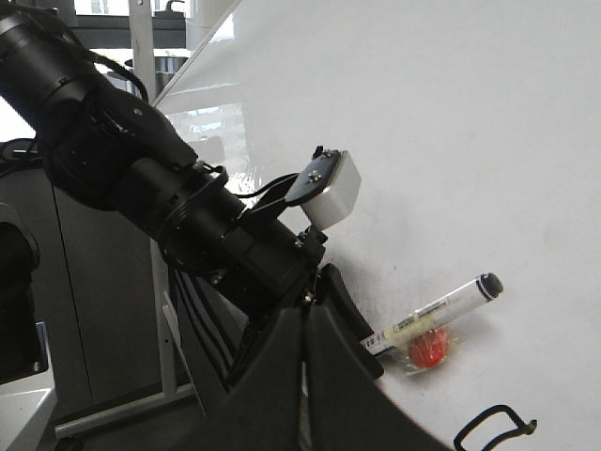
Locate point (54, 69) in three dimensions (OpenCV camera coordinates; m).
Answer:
(-0.142, -0.083, 0.264)

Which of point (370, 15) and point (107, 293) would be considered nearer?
point (370, 15)

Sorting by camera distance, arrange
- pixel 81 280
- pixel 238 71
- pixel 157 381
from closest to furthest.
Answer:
pixel 238 71
pixel 81 280
pixel 157 381

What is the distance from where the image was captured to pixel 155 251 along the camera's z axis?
1019 millimetres

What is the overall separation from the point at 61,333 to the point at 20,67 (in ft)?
3.06

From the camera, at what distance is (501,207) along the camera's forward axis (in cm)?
32.0

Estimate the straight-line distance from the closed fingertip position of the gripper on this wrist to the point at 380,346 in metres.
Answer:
0.21

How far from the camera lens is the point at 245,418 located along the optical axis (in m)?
0.07

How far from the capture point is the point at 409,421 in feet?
0.22

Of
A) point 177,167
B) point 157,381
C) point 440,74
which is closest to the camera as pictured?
point 177,167

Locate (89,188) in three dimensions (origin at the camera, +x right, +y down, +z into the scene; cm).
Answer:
(-12.8, -1.6, 27.6)

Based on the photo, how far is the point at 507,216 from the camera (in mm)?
314

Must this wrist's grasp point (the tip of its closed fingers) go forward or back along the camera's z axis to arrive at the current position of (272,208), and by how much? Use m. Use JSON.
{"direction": "forward", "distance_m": 0.165}

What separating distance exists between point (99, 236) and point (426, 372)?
0.86 m

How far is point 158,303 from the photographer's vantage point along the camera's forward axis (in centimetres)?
108.0

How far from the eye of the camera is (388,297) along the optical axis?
348mm

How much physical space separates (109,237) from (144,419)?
53.9 centimetres

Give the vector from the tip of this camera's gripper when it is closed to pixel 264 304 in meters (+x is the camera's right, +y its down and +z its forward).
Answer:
(-0.025, 0.023, 0.168)

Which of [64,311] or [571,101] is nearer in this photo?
[571,101]

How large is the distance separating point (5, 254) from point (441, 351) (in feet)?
1.31

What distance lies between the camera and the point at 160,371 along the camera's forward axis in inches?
47.25

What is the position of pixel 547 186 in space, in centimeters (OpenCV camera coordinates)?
(16.0, -1.9, 30.5)

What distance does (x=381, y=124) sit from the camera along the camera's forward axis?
0.44m

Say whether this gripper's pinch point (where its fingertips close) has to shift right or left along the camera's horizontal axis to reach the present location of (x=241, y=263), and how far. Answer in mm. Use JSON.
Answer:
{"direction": "left", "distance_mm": 38}

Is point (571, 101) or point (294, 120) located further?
point (294, 120)

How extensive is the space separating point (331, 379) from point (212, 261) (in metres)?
0.21

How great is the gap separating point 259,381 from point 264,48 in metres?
0.67
